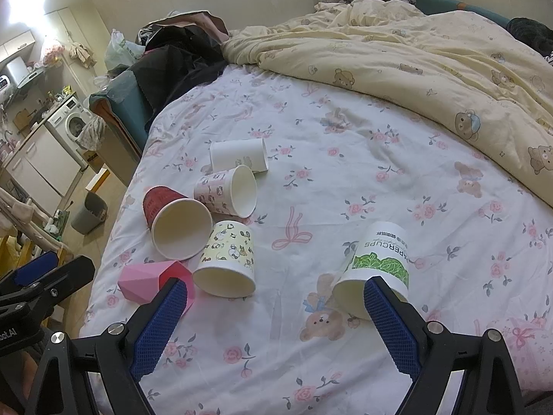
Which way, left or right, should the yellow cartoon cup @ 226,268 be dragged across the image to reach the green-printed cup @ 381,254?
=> right
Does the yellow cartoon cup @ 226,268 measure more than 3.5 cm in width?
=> yes
